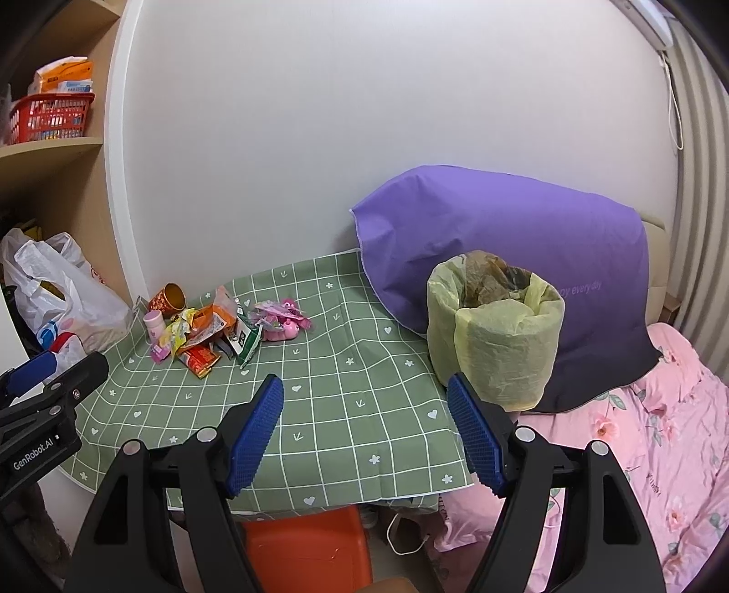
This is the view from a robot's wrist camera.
How far back from the lens is the lined bin at 494,326 (inches)? Round it. Spell it out. Thirteen inches
Quick sanity check: the purple cover at 501,227 more than 10 inches out from the camera? Yes
How far back from the lens is the surface at 500,292 (inches)? Round it. Spell it out. Eighteen inches
how far is it the lined bin at 494,326 to the purple cover at 501,227
Use inches. Round it. Spell it out. Twelve inches
What's the depth to the surface at 405,254 (inches)? Round it. Spell it out. Twenty-one inches
how far apart the surface at 405,254 and the surface at 500,292
Use inches. Round it. Spell it out. Eight inches
Camera distance of the surface at 155,272 (inches)? Round it. Spell it out. Twenty-one inches
